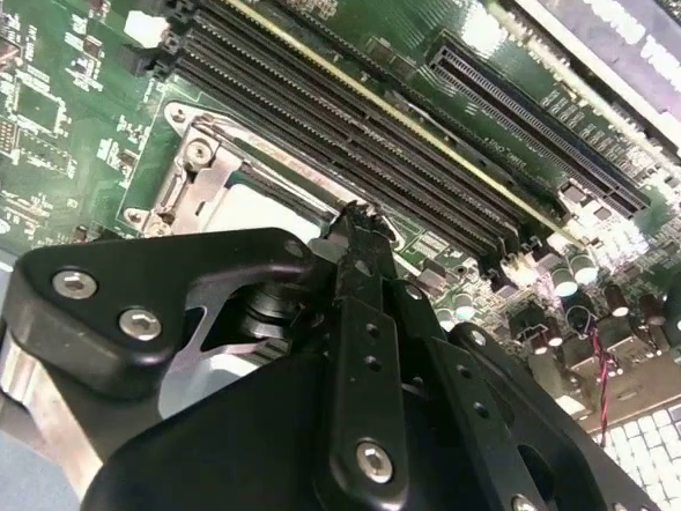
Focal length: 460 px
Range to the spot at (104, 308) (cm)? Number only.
7
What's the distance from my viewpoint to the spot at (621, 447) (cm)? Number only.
19
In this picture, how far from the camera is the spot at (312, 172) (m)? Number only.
0.17
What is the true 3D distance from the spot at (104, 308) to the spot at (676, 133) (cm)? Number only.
9
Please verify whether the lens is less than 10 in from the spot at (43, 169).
yes
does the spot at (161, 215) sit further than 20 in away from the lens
no
